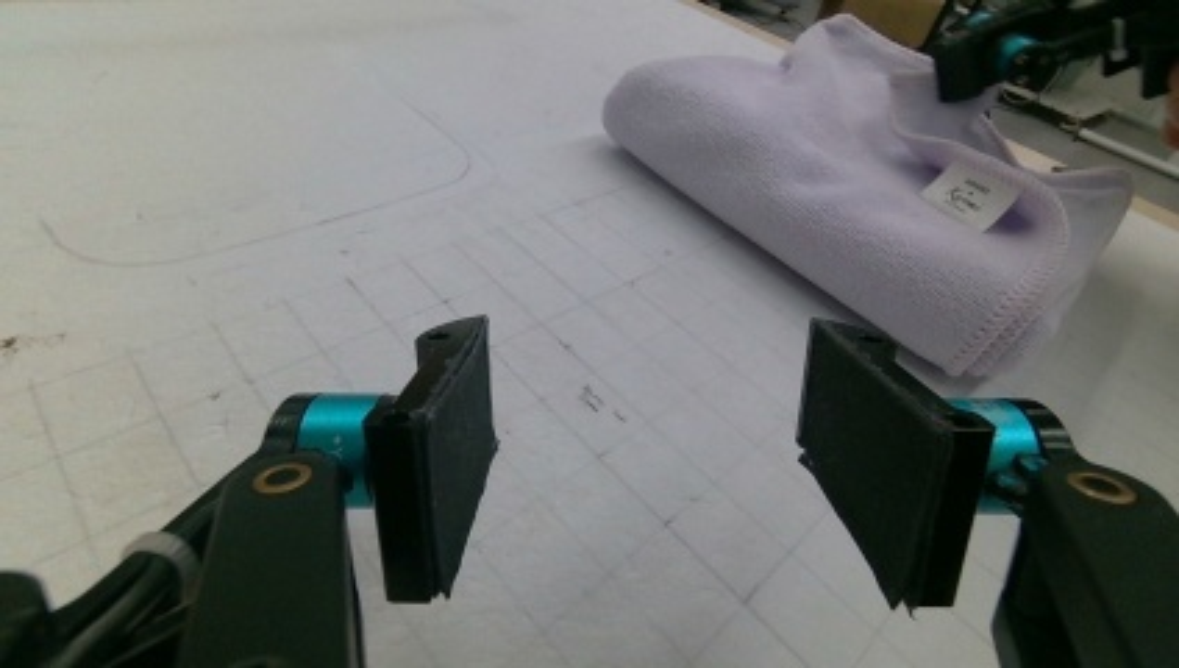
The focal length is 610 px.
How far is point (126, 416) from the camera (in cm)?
14.0
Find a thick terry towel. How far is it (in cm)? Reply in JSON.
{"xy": [807, 143], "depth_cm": 23.6}
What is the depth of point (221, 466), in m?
0.14
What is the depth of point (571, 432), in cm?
16.1
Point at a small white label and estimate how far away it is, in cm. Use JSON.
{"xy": [969, 193], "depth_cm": 22.5}
